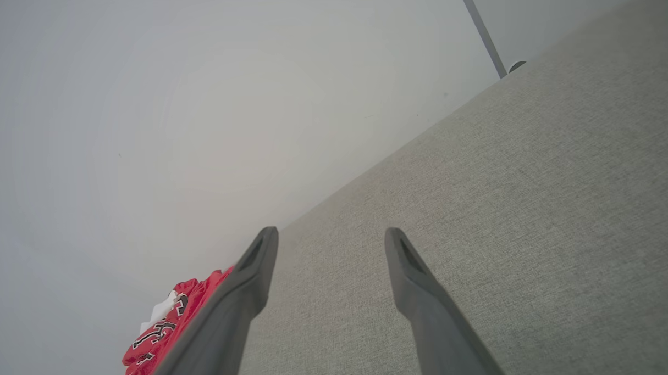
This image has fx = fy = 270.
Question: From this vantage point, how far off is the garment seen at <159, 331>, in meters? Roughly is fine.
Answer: That's 0.46 meters.

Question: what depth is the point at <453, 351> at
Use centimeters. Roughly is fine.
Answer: It's about 6 centimeters away.

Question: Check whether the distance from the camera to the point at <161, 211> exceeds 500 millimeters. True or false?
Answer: True.

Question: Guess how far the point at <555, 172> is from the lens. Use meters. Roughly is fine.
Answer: It's 0.20 meters away.

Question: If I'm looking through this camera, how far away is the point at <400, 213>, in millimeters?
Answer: It's roughly 284 millimeters from the lens.

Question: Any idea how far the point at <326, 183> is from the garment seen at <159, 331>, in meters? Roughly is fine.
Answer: Somewhere around 0.45 meters.

